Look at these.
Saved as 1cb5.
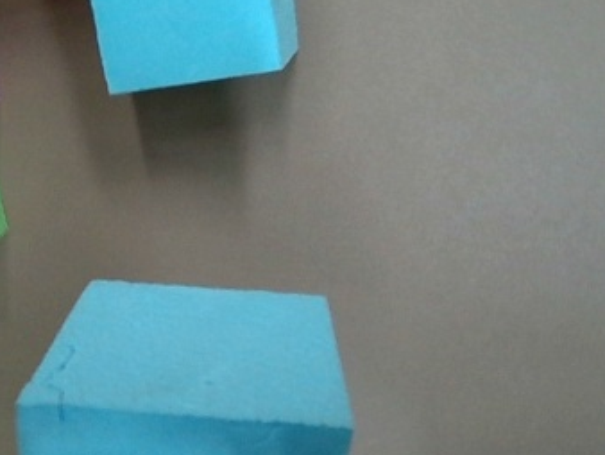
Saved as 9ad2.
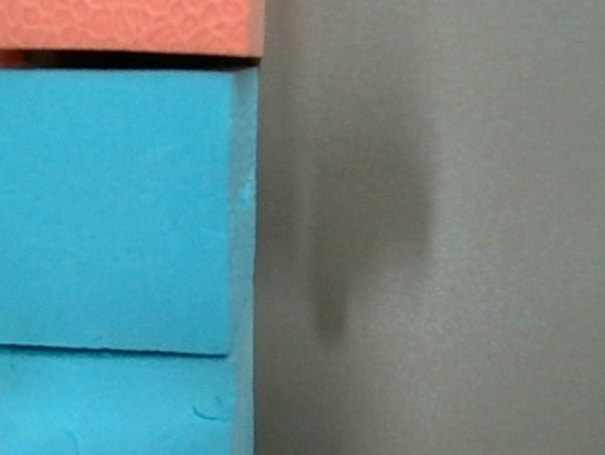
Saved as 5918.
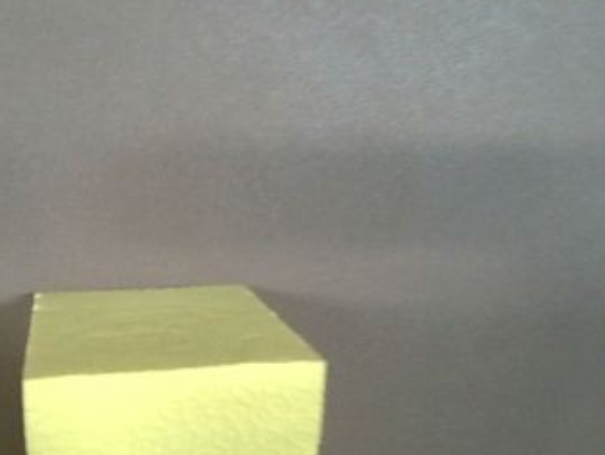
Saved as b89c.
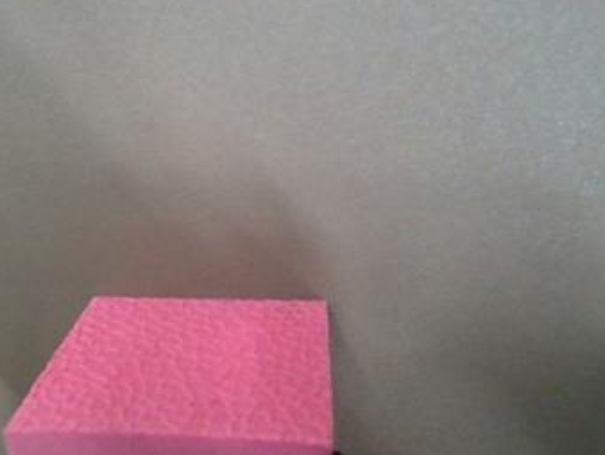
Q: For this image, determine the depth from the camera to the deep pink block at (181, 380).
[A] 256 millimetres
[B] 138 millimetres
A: B
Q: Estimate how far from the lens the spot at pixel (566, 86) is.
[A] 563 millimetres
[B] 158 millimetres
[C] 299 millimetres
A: B
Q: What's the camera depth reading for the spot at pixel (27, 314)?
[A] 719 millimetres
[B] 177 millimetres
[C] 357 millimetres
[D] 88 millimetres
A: B
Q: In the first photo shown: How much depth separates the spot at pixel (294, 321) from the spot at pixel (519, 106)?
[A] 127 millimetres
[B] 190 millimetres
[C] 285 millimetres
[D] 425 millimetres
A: A
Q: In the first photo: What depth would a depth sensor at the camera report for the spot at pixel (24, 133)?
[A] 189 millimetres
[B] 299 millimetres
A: B
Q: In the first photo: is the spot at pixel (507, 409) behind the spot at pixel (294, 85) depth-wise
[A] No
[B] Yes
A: B
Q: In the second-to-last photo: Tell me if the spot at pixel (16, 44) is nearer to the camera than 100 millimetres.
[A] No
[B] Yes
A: A
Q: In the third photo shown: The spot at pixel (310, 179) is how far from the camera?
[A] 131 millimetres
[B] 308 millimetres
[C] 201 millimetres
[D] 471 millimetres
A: C
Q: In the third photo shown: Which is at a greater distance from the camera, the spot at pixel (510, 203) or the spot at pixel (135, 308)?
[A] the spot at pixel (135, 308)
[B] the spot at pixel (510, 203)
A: B
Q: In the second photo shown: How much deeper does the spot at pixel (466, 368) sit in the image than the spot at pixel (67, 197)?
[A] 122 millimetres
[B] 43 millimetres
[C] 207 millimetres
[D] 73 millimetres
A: D
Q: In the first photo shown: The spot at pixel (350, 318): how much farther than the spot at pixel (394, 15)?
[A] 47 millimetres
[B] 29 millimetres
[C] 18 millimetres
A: A
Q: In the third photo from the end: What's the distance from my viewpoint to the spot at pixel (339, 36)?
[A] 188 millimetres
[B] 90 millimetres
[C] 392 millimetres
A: A
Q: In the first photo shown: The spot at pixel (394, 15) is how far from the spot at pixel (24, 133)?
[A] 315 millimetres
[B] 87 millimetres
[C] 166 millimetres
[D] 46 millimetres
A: C
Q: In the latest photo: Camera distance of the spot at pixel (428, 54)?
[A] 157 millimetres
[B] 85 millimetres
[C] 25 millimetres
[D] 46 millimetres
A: A
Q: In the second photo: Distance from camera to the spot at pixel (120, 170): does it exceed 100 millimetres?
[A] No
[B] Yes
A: B
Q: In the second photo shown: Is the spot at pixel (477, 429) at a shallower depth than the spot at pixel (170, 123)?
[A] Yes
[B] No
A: B
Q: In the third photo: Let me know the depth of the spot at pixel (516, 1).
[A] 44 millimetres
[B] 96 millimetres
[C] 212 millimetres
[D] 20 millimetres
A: C
